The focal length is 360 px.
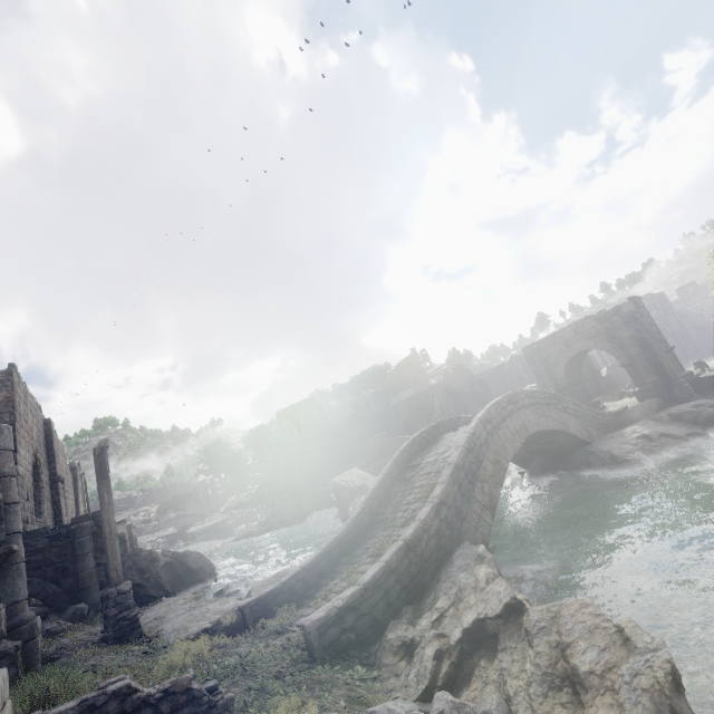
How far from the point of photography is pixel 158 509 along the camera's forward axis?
7638 cm

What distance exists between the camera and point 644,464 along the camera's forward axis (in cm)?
1341

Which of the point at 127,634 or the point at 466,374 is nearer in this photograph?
the point at 127,634

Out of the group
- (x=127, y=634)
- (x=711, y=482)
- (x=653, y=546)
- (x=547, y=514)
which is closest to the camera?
(x=127, y=634)

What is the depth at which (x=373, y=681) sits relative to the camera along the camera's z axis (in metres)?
5.91

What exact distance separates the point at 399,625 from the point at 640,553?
7114 millimetres

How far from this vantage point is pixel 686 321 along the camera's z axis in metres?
67.4

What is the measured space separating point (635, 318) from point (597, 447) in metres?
11.5

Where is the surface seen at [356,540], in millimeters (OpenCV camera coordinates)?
(-18, 5920, 11516)

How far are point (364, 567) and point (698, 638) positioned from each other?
22.4 feet

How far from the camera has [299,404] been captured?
163 feet

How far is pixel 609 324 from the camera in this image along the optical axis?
897 inches

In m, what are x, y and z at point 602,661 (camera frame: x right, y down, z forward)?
(2.74, 3.39, 3.98)

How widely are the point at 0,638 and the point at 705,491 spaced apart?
19140mm

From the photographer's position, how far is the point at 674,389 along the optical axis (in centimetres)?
1897

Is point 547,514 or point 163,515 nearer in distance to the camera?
point 547,514

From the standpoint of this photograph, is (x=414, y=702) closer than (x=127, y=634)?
Yes

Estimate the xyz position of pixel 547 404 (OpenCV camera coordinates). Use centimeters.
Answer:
(783, 195, 1469)

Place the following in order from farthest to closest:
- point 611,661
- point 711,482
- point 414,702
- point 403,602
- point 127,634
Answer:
point 711,482 → point 127,634 → point 403,602 → point 414,702 → point 611,661

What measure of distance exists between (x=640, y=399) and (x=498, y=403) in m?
15.2

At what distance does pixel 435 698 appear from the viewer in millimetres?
4625

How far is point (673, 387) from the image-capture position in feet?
62.4

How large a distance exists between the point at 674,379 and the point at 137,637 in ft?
82.4
